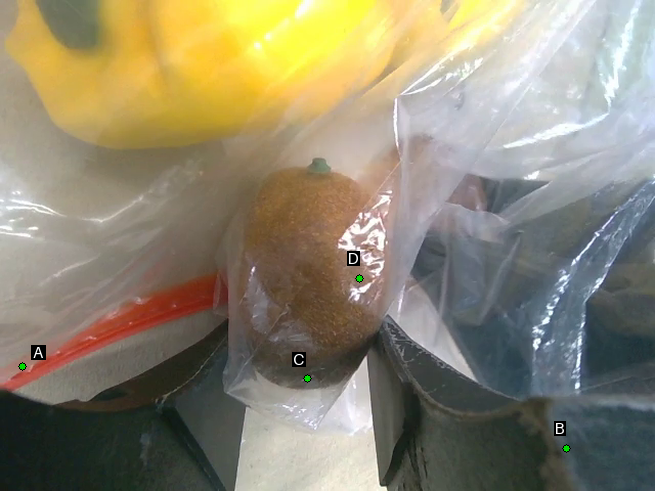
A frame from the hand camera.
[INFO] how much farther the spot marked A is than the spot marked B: 0.08 metres
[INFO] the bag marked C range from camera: 0.11 metres
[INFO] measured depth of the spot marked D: 0.11 metres
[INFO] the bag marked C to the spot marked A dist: 0.08 metres
